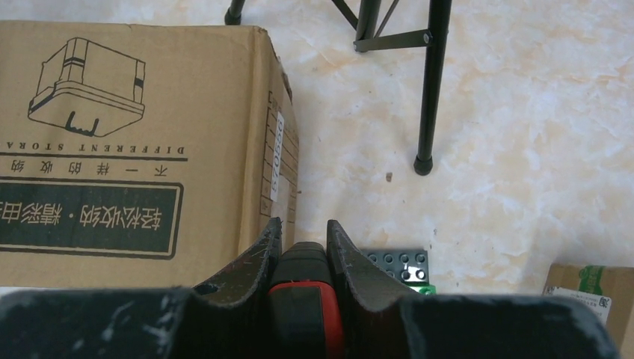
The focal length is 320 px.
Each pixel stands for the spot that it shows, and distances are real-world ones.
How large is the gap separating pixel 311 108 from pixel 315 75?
41 mm

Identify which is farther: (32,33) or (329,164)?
(329,164)

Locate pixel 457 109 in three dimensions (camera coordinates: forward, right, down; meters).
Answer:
(0.359, 0.156, -0.080)

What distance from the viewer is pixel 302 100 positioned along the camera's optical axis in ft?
1.20

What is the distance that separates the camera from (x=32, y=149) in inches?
8.38

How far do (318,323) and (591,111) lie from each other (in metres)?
0.43

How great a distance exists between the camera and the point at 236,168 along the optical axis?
0.674ft

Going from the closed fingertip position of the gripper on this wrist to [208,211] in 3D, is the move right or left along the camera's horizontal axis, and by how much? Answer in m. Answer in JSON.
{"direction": "left", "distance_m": 0.063}

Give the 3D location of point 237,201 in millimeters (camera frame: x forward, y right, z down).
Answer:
(202, -50, 12)

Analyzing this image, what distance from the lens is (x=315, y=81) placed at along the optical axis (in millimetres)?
369

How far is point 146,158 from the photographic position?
0.21 meters

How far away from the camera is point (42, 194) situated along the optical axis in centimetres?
20.7

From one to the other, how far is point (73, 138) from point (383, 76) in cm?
29.8

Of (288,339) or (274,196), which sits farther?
(274,196)

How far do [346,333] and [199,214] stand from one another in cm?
14.6

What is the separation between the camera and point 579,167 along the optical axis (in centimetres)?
34.4

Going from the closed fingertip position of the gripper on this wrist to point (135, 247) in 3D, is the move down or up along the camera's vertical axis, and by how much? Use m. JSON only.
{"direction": "down", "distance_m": 0.020}

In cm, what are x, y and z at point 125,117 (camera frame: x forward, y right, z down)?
(21.4, -12.8, -4.3)

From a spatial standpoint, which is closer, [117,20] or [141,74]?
[141,74]

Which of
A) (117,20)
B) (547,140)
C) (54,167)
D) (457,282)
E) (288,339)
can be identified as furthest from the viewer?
(117,20)

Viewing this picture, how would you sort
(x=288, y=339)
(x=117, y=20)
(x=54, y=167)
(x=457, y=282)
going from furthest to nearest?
(x=117, y=20) > (x=457, y=282) > (x=54, y=167) > (x=288, y=339)

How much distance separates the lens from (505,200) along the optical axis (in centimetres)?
34.0

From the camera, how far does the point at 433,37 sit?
0.21 m

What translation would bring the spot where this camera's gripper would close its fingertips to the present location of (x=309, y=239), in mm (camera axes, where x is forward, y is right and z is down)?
(190, -5, 40)

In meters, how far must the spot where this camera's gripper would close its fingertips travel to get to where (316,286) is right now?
0.07

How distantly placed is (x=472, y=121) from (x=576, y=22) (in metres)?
0.18

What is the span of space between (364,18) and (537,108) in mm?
218
